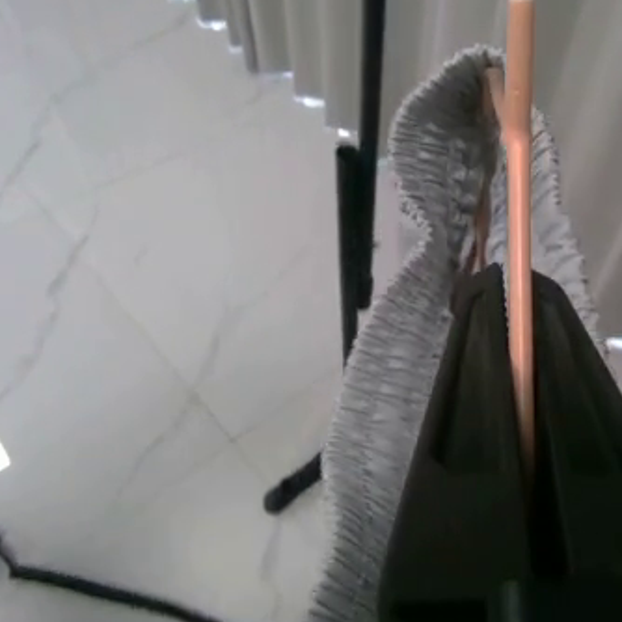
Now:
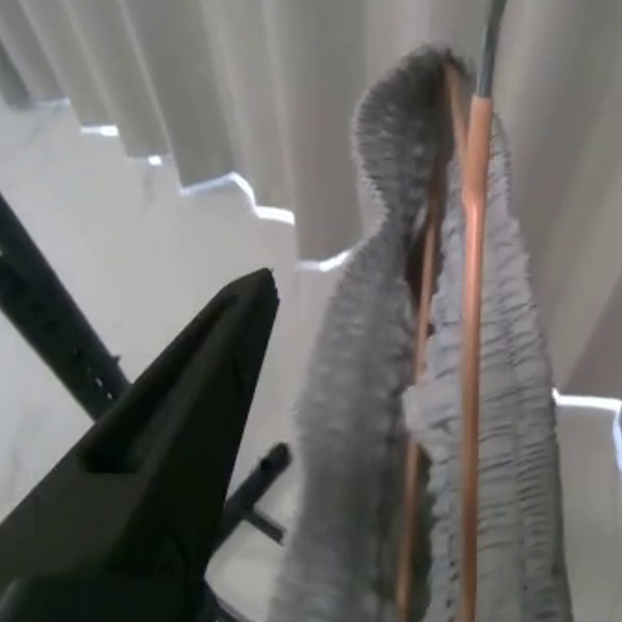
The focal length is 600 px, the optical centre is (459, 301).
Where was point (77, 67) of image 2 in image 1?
[307, 48]
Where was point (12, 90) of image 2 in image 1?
[246, 59]
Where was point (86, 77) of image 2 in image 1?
[312, 56]
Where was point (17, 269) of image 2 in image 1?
[360, 162]
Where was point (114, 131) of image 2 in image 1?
[320, 104]
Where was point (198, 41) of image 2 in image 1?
[419, 40]
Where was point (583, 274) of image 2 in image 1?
out of view
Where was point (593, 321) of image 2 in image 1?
out of view
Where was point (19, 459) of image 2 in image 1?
[218, 344]
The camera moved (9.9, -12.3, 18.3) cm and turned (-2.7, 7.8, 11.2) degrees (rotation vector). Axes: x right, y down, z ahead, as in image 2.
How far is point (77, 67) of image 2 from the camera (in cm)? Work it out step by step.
Same point in image 1: (307, 48)
Lens distortion: too large to triangulate
Depth by eye ≈ 132.3 cm
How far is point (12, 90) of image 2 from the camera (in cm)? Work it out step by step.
Same point in image 1: (246, 59)
Lens distortion: too large to triangulate
Depth by eye ≈ 146.6 cm
